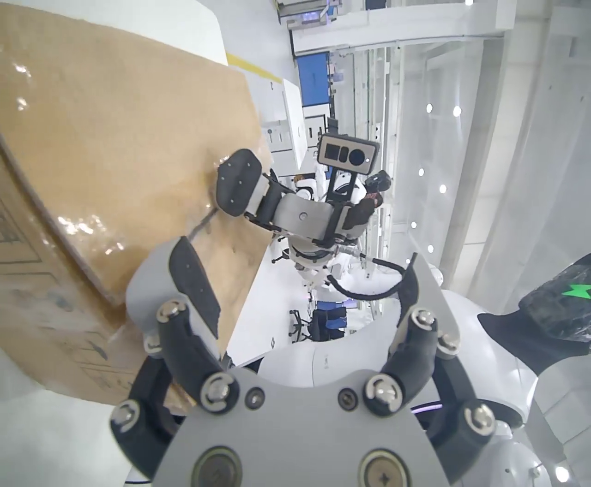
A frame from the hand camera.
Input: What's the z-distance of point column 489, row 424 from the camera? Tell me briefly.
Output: Point column 489, row 424 lies at roughly 53 mm from the camera.
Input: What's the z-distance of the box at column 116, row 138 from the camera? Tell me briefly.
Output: The box at column 116, row 138 lies at roughly 107 mm from the camera.
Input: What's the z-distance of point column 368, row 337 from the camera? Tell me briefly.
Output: Point column 368, row 337 lies at roughly 556 mm from the camera.
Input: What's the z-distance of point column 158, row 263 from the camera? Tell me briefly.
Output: Point column 158, row 263 lies at roughly 85 mm from the camera.
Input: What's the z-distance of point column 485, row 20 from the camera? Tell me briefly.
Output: Point column 485, row 20 lies at roughly 3318 mm from the camera.
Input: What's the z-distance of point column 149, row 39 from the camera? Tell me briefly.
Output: Point column 149, row 39 lies at roughly 130 mm from the camera.
